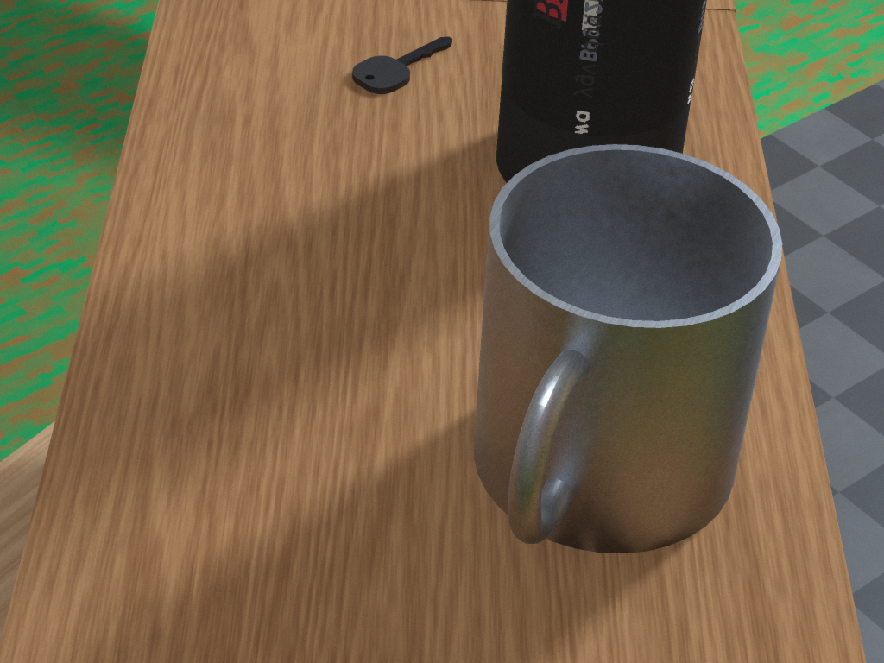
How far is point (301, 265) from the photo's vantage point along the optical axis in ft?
2.256

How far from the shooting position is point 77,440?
2.013 feet

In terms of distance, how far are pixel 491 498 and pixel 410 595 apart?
0.164 ft

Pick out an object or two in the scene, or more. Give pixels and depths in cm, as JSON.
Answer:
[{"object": "mug", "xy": [615, 375], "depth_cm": 53.3}]

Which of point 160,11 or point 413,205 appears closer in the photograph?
point 413,205

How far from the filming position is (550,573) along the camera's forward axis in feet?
1.895

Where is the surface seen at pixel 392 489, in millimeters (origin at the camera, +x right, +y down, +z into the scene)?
(-17, 53, 602)

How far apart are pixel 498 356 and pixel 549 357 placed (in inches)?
1.06

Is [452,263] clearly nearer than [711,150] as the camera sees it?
Yes

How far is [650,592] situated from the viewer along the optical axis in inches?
22.57

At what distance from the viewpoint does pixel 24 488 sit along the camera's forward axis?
3.168 feet

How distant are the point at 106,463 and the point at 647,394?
7.44 inches

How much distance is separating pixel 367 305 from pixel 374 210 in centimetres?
5.8

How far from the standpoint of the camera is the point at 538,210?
0.588 metres

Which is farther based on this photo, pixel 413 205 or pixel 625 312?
pixel 413 205

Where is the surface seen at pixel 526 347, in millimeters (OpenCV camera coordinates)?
(25, 5, 545)

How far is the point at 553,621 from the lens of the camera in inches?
22.16

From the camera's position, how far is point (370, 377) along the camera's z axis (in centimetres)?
64.3
